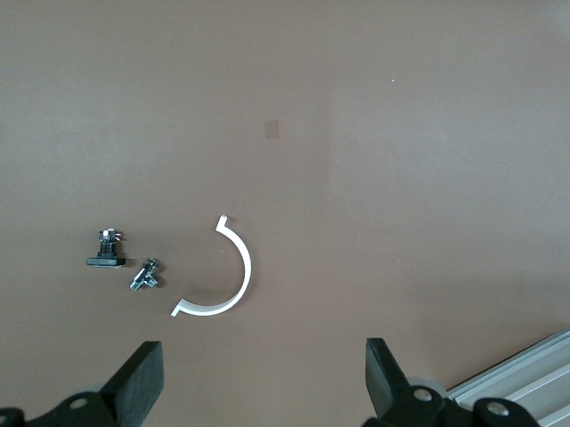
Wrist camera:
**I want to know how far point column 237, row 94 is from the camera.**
Around 57.0 cm.

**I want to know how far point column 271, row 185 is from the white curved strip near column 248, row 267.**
Around 14.6 cm.

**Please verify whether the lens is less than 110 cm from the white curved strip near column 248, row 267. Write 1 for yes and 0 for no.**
1

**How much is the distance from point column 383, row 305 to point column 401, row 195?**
Around 19.6 cm.

